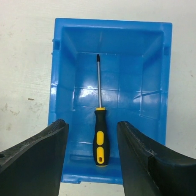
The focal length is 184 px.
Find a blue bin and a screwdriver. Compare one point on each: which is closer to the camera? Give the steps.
Blue bin: at (56, 84), depth ~ 23.8 cm
Screwdriver: at (100, 111), depth ~ 33.0 cm
Compare the depths: 23.8 < 33.0
Answer: blue bin
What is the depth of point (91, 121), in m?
0.344
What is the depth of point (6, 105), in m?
0.353
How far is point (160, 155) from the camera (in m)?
0.076
